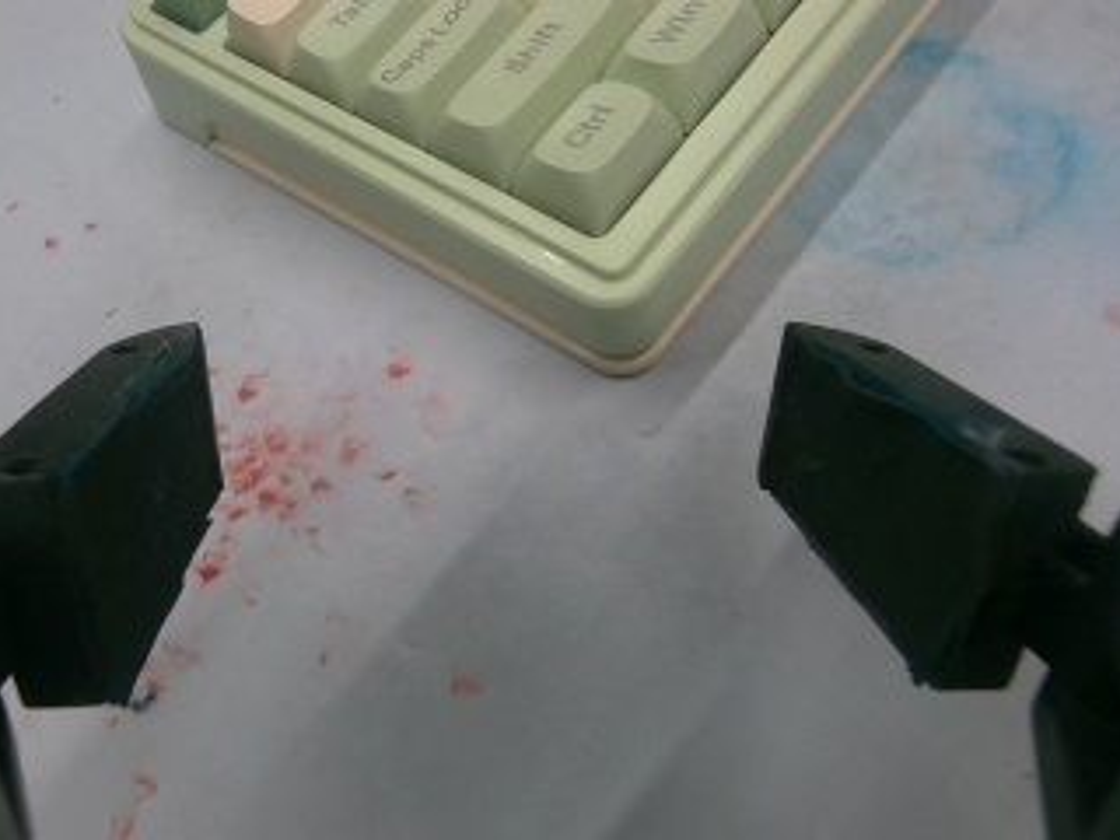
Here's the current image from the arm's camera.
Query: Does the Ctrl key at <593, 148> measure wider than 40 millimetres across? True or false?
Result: false
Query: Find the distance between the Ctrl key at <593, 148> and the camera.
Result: around 114 millimetres
